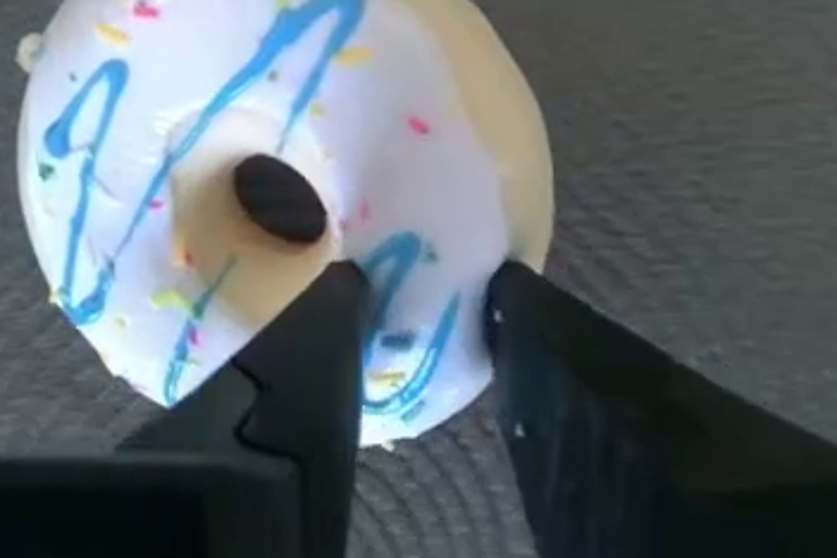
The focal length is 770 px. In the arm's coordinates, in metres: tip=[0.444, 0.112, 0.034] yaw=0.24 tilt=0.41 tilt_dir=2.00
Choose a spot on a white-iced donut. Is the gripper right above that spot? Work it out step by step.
White-iced donut: at (270, 211)
Going straight down, the gripper lands at: (420, 316)
Error right in the picture: about -0.024 m
Error up in the picture: about 0.015 m
Picture right, in the arm's axes = (cos(yaw), sin(yaw)) = (cos(0.24), sin(0.24)) = (0.971, 0.238)
Picture up, in the arm's axes = (-sin(yaw), cos(yaw)) = (-0.238, 0.971)
Move = error right * picture right + error up * picture up = -0.024 * (0.971, 0.238) + 0.015 * (-0.238, 0.971) = (-0.027, 0.009) m
Goal = tip + move = (0.444, 0.112) + (-0.027, 0.009) = (0.417, 0.121) m
Length of the move = sqrt((-0.027)^2 + 0.009^2) = 0.028 m
Lined up (within 0.02 m)? 0.028 >= 0.02, so no
